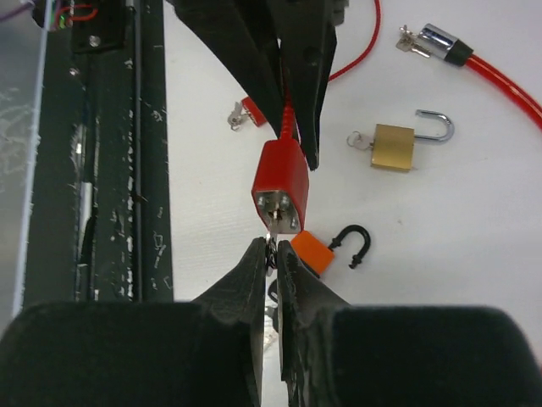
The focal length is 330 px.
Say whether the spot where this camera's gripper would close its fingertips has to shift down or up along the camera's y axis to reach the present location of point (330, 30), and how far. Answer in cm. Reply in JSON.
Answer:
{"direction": "up", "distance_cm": 10.8}

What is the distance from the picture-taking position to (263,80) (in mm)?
152

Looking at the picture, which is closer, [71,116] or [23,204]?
[23,204]

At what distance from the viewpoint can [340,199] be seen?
34.7cm

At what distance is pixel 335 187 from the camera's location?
1.150ft

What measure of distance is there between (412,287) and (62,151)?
1.375ft

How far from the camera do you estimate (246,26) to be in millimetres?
122

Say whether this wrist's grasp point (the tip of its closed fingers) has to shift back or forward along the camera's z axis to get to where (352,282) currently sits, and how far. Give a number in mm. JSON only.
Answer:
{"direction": "forward", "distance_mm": 172}

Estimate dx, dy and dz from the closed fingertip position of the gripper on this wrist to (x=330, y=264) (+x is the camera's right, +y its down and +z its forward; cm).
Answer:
(5.7, 3.8, 17.8)

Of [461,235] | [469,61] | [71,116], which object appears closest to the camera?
[461,235]

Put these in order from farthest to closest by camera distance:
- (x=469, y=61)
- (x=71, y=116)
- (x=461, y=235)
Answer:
(x=71, y=116), (x=469, y=61), (x=461, y=235)

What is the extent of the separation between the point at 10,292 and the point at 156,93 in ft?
0.916

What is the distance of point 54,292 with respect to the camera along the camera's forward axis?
1.126 ft

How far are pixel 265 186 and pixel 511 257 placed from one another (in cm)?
29.8

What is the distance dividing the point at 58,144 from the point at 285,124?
0.357 meters

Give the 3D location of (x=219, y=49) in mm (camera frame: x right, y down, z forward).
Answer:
(-22, -63, 133)

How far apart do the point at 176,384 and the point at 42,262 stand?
40.6cm

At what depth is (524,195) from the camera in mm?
330

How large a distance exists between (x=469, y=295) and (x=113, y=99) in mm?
454

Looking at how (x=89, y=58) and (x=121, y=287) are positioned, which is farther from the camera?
(x=89, y=58)

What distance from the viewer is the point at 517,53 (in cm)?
37.7

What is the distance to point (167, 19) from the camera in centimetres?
44.5

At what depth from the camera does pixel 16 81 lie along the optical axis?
1.419ft

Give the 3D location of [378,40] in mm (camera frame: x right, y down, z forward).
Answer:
(128, -203, 400)

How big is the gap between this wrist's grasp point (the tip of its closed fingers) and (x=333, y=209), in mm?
205

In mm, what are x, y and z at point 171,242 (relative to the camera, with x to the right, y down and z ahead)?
(-109, 37, 352)

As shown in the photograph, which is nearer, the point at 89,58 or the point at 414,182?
the point at 414,182
